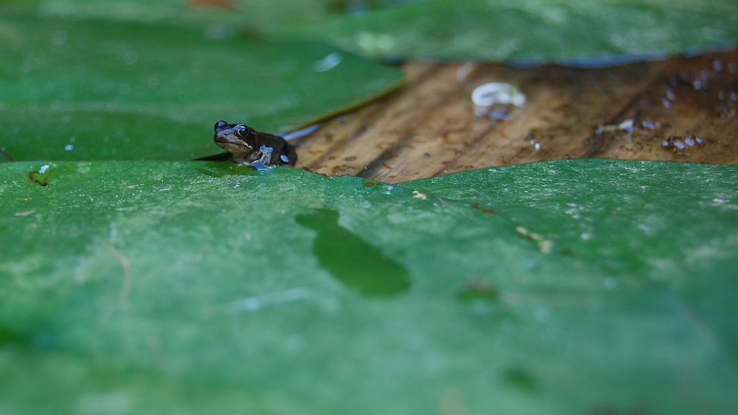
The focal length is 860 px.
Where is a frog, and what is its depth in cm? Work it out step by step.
Location: (253, 146)
Edge pixels: (215, 133), (296, 161)
Size in the image = √((296 - 215)² + (161 - 133)²) = 86 px
True size ≈ 2.0 cm
Depth = focal length × true size / size in the image = 860 × 2.0 / 86 = 20.0 cm
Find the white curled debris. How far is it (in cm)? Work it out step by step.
Location: (497, 95)
Edge pixels: (471, 94), (527, 98)
Size in the image = √((527 - 471)² + (98 - 94)²) = 56 px
True size ≈ 1.5 cm
Depth = focal length × true size / size in the image = 860 × 1.5 / 56 = 23.0 cm
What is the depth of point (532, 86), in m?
0.23
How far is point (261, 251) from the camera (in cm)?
15.6
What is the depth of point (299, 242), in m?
0.16
